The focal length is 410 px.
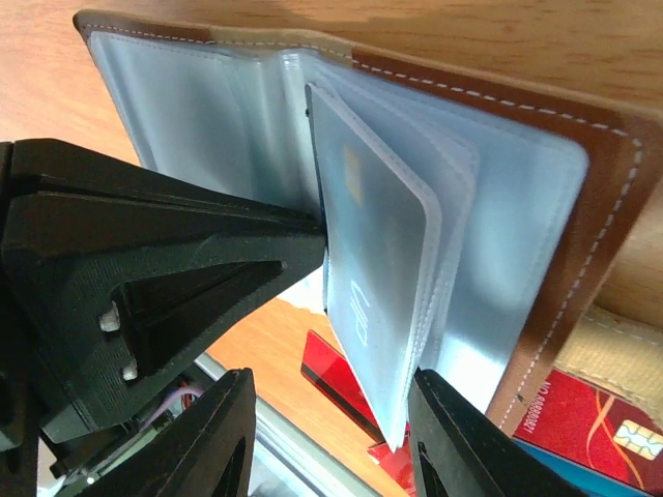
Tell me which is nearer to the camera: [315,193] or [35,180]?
[35,180]

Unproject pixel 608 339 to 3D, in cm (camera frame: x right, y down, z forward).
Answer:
(6.0, 2.0, 8.7)

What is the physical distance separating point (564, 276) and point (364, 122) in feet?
0.163

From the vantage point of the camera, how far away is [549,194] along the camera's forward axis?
0.070 meters

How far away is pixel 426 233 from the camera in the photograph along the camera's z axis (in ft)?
0.238

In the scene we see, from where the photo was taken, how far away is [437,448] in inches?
2.95

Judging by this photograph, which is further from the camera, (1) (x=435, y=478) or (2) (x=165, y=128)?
(2) (x=165, y=128)

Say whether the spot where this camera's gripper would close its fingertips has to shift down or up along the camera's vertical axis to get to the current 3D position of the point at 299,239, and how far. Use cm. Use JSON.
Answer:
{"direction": "up", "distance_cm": 3.6}

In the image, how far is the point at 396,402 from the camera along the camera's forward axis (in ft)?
0.352

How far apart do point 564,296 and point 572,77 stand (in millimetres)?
41

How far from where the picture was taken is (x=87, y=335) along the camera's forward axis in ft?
0.285

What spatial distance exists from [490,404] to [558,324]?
3.7cm

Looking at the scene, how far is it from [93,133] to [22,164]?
170 millimetres

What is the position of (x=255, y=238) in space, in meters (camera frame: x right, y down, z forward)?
(-0.019, -0.002, 0.107)

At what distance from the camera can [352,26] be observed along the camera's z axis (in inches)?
3.41

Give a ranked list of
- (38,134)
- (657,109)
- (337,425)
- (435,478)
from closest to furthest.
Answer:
1. (657,109)
2. (435,478)
3. (337,425)
4. (38,134)

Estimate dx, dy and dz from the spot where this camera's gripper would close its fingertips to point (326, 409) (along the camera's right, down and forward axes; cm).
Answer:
(-0.2, 6.1, 13.9)

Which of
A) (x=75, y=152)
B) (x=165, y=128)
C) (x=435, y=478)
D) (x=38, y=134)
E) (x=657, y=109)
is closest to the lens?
(x=657, y=109)

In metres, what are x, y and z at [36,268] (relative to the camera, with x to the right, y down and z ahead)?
(-0.052, 0.004, 0.072)

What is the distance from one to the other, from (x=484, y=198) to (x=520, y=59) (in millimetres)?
25

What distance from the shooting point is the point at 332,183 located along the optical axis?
4.15 inches

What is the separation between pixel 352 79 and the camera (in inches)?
3.43

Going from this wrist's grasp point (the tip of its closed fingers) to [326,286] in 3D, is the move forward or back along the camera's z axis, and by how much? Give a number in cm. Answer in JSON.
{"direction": "forward", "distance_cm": 5.0}

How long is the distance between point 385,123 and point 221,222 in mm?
48

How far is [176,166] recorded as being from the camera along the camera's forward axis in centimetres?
13.0

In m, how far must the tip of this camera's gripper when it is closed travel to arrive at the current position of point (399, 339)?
0.020

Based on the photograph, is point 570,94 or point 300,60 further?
point 300,60
